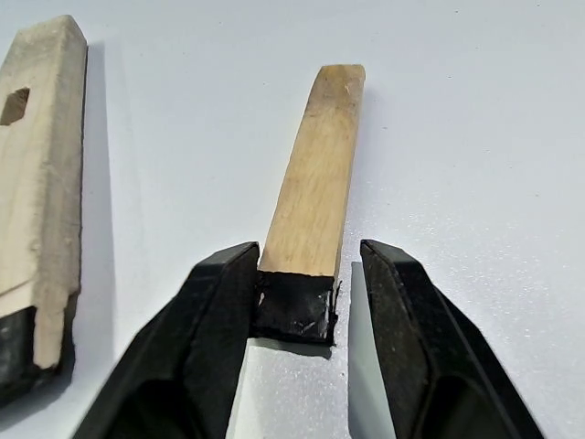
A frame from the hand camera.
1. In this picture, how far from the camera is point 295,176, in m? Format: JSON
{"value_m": 0.115}
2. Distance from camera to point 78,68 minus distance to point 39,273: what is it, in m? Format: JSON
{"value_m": 0.081}
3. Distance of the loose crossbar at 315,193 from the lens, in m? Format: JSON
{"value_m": 0.110}
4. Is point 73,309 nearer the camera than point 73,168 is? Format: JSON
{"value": true}
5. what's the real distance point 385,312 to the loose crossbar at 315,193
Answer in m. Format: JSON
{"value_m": 0.054}
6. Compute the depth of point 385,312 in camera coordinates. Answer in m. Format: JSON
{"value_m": 0.075}
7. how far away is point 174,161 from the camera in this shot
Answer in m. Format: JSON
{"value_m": 0.143}
